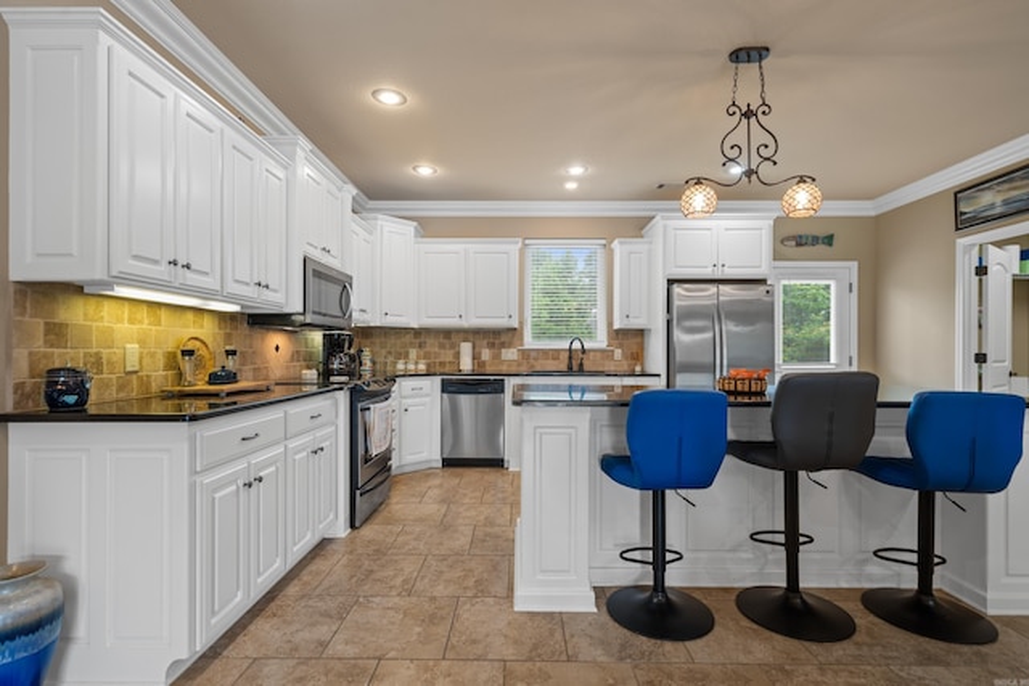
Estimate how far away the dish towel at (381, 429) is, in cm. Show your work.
Endpoints: (380, 402), (379, 453)
Physical size ≈ 36.8 cm
Size in pixels = √((380 - 379)² + (453 - 402)²) = 51 px
Focal length ≈ 510 px
Distance = focal length × physical size / size in pixels = 510 × 36.8 / 51 = 368.0 cm
